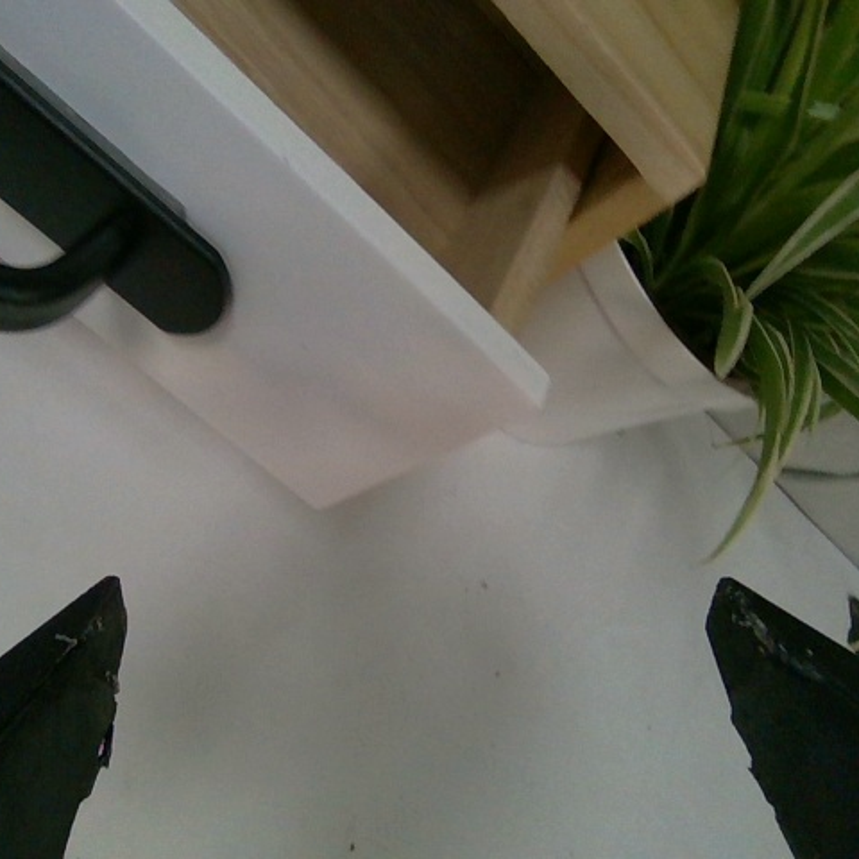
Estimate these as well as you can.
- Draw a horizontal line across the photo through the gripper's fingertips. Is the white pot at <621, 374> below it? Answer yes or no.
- No.
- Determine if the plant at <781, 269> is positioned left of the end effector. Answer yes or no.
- no
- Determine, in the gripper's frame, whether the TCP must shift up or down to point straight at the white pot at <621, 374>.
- It's down.
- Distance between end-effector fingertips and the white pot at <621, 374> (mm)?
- It measures 272 millimeters.
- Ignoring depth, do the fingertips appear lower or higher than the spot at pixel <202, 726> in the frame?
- The fingertips are higher in the frame.
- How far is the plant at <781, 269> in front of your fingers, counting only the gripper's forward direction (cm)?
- Roughly 11 centimeters.
